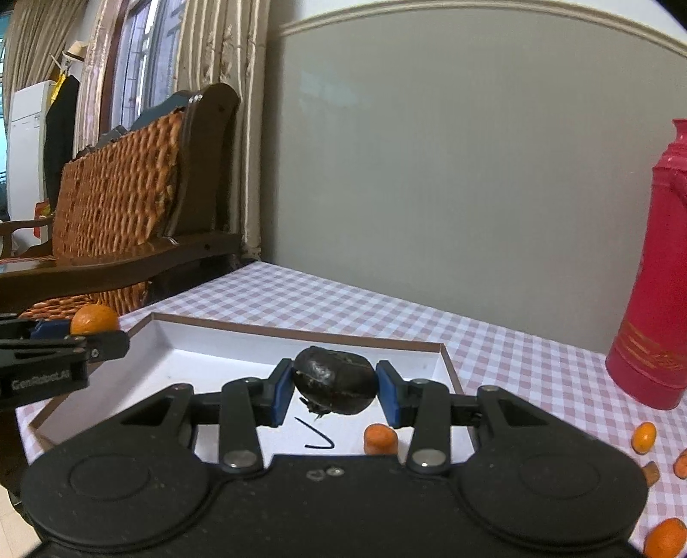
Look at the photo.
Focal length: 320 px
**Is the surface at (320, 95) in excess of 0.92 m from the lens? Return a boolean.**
false

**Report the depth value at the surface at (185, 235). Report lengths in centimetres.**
58.3 cm

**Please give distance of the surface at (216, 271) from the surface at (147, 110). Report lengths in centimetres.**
58.6 cm

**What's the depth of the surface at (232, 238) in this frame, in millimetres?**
647 mm

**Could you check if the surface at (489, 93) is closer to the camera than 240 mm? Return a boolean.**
false

